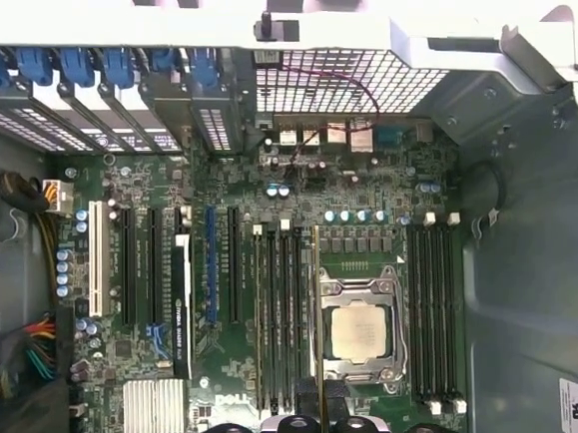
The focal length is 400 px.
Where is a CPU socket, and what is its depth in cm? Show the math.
Position in the image: (365, 346)
Endpoints: (362, 279), (365, 383)
Size in pixels = √((365 − 362)² + (383 − 279)²) = 104 px
True size ≈ 8.2 cm
Distance = focal length × true size ÷ size in pixels = 400 × 8.2 ÷ 104 = 31.5 cm
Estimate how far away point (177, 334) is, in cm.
23.9
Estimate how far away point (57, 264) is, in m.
0.29
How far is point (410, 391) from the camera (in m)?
0.32
